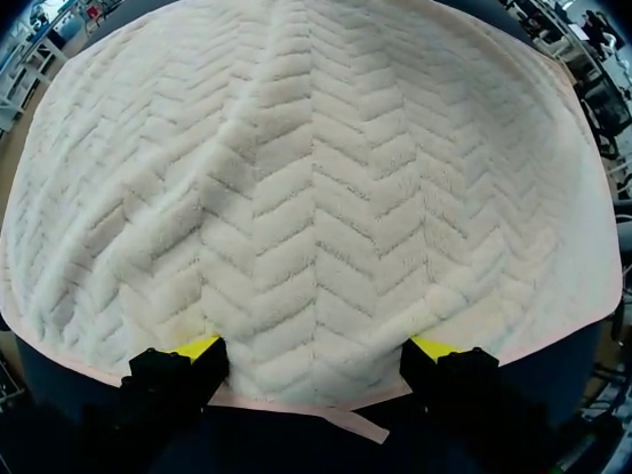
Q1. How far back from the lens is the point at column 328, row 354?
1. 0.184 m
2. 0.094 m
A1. 2. 0.094 m

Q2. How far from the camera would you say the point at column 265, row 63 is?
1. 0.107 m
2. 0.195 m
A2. 1. 0.107 m

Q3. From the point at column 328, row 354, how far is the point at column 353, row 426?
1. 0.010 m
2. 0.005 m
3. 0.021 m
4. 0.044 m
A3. 4. 0.044 m

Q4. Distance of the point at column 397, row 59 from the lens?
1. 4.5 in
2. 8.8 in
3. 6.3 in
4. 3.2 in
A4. 1. 4.5 in

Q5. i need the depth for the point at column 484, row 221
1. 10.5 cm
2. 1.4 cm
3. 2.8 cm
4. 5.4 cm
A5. 1. 10.5 cm

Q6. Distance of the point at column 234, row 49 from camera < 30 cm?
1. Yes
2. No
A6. 1. Yes

